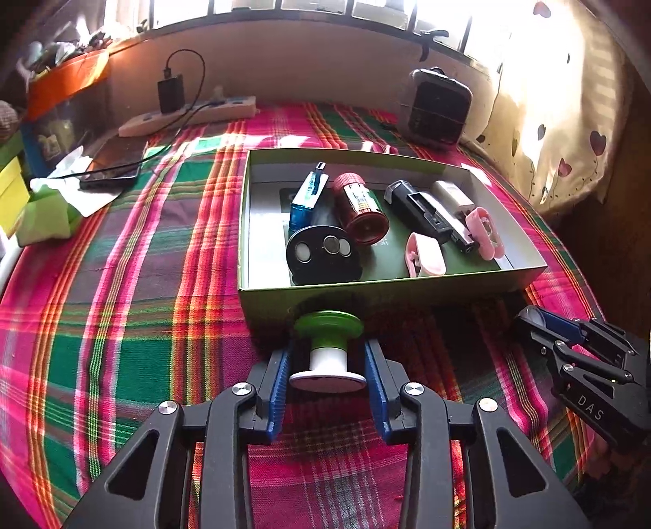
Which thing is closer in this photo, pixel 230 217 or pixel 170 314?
pixel 170 314

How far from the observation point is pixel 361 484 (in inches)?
3.46

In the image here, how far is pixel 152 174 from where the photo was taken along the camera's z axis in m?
0.214

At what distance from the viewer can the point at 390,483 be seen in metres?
0.089

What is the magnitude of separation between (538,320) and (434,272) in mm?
110

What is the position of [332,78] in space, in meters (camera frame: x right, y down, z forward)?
(0.016, -0.411, 0.402)

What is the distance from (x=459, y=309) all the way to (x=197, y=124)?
43.9cm

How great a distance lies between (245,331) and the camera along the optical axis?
13.0 cm

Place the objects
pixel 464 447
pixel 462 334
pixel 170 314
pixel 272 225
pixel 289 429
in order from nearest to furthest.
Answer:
pixel 464 447 → pixel 289 429 → pixel 170 314 → pixel 462 334 → pixel 272 225

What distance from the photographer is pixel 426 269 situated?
0.138 m

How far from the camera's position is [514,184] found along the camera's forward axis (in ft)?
1.468

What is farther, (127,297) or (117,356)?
(127,297)

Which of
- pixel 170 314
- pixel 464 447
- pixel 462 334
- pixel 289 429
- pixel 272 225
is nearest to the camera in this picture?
pixel 464 447

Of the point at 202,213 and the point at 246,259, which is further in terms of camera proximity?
the point at 202,213

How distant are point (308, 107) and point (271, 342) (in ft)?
1.513

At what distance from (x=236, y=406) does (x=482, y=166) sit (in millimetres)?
514

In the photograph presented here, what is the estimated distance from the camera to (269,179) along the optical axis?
21.3 centimetres

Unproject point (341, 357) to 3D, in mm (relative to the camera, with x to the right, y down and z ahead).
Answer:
(8, 35, 106)

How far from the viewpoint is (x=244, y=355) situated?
122mm

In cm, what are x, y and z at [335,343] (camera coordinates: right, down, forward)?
(0.5, 3.0, 10.9)

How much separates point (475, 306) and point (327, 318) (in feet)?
0.403

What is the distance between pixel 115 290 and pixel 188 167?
0.159m

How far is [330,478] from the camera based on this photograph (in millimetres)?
89
